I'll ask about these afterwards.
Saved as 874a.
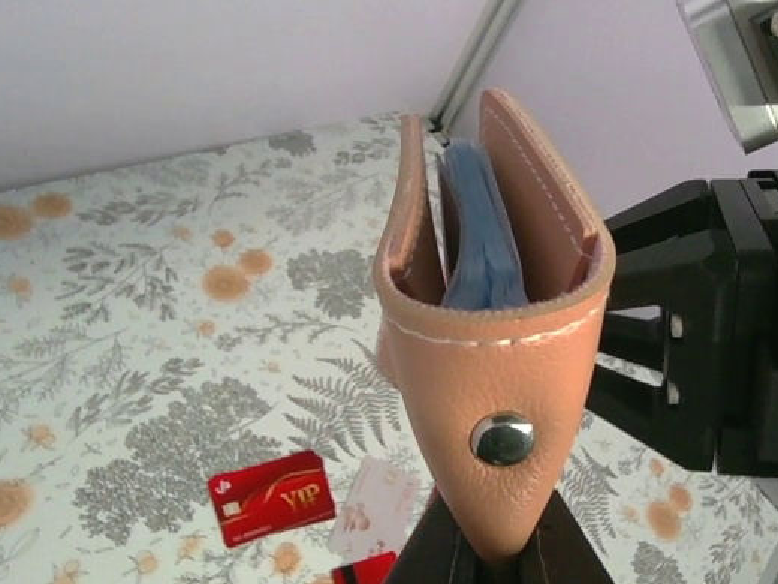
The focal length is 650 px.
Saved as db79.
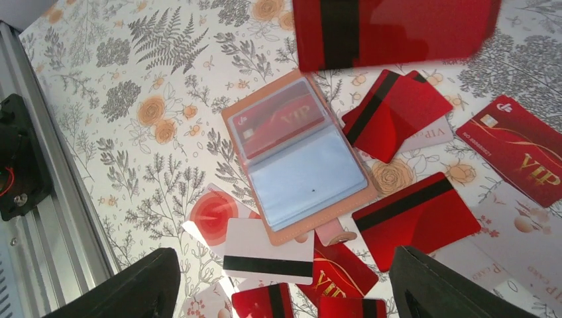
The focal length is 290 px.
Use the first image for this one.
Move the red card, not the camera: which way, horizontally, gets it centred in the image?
right
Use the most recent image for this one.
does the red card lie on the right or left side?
right
